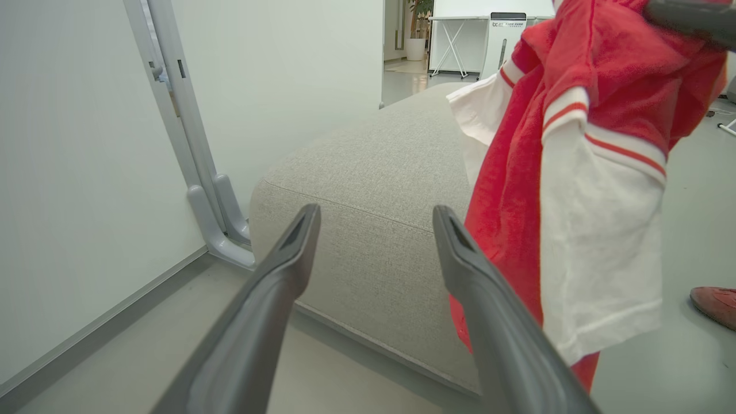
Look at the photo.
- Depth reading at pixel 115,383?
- The depth is 47.0 cm.
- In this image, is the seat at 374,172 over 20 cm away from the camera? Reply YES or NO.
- YES
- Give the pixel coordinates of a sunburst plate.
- I don't see the sunburst plate anywhere in the frame.
